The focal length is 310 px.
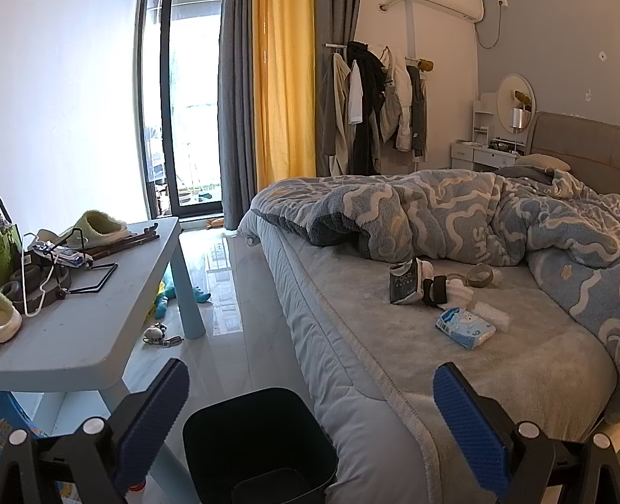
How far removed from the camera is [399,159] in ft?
7.771

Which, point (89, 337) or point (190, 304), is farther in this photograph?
point (190, 304)

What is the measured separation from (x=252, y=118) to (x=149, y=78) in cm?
104.4

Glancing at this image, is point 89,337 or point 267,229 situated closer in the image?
point 89,337

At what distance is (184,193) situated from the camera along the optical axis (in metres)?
2.447

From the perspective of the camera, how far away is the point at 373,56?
5.885 feet

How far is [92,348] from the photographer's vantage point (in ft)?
1.135

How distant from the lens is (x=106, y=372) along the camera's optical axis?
32.8cm

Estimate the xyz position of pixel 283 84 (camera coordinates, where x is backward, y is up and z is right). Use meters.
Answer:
(-1.903, 1.172, -0.183)

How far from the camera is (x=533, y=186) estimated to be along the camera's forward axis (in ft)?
4.578

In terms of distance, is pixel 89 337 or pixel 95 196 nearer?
pixel 89 337

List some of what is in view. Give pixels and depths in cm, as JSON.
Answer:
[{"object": "bin", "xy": [262, 450], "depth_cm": 55.0}]

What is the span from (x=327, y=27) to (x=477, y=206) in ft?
6.517

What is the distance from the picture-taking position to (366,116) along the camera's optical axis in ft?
6.424

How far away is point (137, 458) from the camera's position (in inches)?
2.44

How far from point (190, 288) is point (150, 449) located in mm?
1048

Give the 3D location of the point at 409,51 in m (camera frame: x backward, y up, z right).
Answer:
(-2.135, 1.744, 0.843)

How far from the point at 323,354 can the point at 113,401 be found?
0.352m
